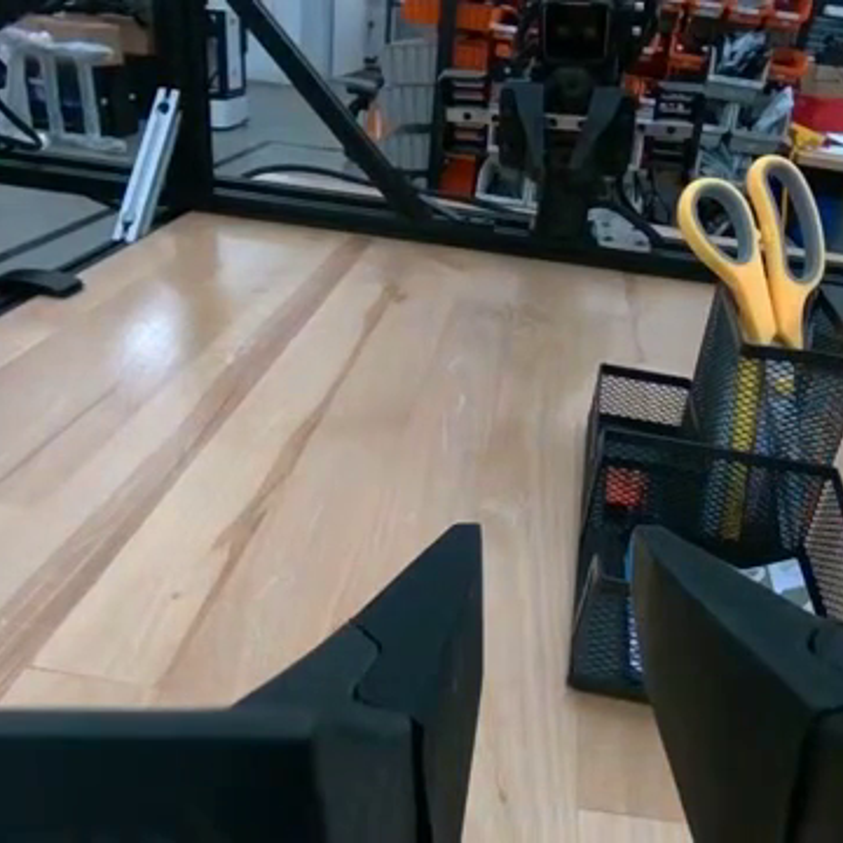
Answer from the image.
(1) Please report the distance between the lens and the organizer at (x=654, y=471).
[A] 0.334 metres
[B] 0.483 metres
Solution: [A]
(2) Left/right offset of the organizer at (x=654, y=471) with respect to the end effector?
[A] 0.067 metres left
[B] 0.067 metres right
Solution: [B]
(3) Is the target, the scissors at (x=769, y=291), left or right of where the fingers are?
[A] left
[B] right
Solution: [B]
(4) Measured only along the gripper's pointing direction, how far away from the fingertips is the scissors at (x=769, y=291)?
[A] 0.107 metres
[B] 0.224 metres
Solution: [B]
